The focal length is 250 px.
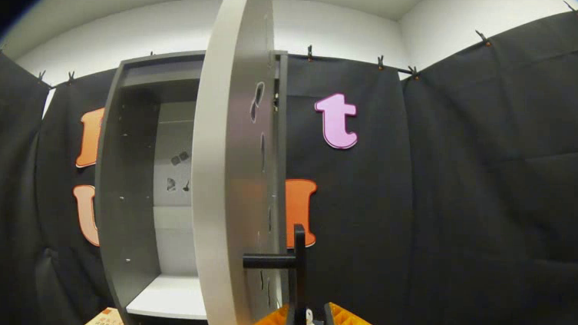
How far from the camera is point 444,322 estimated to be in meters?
0.685

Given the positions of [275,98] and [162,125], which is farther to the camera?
[162,125]

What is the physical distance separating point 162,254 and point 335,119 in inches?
33.10

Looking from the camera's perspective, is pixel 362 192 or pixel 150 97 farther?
pixel 362 192

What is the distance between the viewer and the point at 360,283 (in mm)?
874

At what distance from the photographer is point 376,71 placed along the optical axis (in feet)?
3.532

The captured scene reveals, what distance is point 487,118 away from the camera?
71.0cm

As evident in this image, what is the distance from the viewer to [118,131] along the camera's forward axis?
1.512 ft

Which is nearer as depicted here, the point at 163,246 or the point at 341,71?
the point at 163,246

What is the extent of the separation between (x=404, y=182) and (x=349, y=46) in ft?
3.428

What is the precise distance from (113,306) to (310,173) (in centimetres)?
105.7

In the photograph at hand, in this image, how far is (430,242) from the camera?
0.862 m

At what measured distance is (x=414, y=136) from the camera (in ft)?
3.263

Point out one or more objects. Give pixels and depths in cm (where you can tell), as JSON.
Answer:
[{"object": "black handle", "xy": [298, 276]}, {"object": "white shelf", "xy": [170, 296], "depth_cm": 46.5}, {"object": "grey shoe cabinet", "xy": [127, 176], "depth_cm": 51.1}]

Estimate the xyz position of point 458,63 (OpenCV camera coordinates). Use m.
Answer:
(0.695, -0.529, 0.820)

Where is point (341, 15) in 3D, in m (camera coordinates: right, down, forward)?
(0.329, -1.225, 1.478)

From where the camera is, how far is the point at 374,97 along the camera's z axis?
3.414 ft

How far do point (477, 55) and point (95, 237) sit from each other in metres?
1.724
